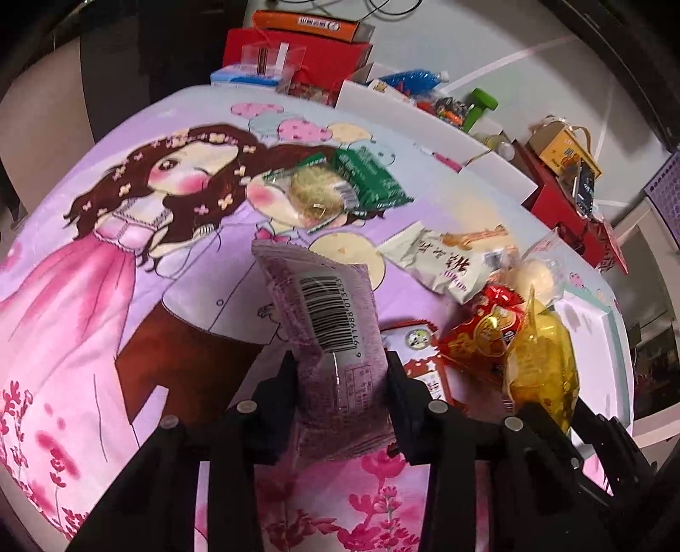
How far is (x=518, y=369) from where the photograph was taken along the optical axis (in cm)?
10.7

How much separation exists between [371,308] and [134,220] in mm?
199

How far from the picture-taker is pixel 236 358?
14.6 cm

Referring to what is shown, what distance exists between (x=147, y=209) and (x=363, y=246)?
7.38 inches

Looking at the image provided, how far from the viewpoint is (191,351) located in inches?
5.46

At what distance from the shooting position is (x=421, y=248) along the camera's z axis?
0.208 meters

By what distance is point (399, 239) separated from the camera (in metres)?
0.225

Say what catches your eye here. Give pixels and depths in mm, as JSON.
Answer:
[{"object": "purple crinkled packet", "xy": [327, 331], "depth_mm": 101}]

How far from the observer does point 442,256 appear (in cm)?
19.7

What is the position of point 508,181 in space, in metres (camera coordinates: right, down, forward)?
(0.321, -0.209, 0.387)

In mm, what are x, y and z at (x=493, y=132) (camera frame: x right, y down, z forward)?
(437, -453, 542)

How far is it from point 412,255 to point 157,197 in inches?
8.86

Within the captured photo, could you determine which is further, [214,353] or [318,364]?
[214,353]

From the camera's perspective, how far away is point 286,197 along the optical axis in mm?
209

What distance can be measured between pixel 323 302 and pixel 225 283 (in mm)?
92

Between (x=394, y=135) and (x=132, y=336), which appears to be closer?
(x=132, y=336)

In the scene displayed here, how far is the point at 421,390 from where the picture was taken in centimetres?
9.0

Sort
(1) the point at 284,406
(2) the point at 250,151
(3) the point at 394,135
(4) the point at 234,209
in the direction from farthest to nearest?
(3) the point at 394,135
(2) the point at 250,151
(4) the point at 234,209
(1) the point at 284,406
